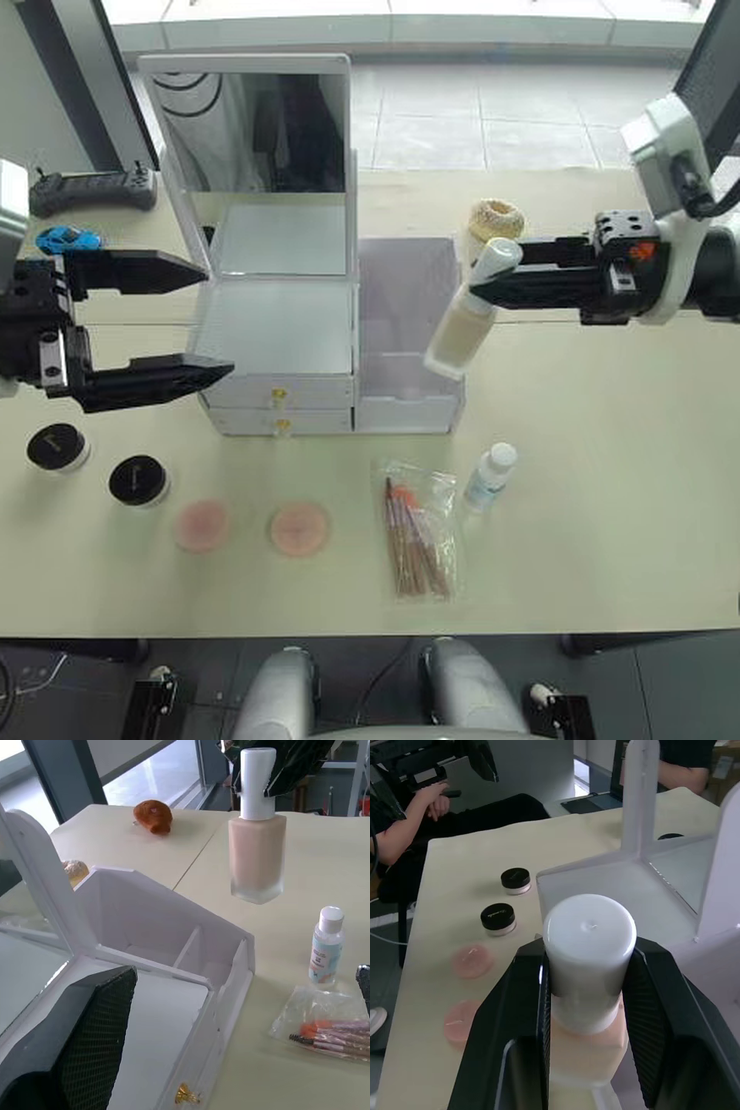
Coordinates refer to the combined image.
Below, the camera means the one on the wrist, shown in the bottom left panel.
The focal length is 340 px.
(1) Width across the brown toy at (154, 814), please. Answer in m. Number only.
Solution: 0.084
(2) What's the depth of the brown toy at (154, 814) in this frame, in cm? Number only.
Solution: 68.5
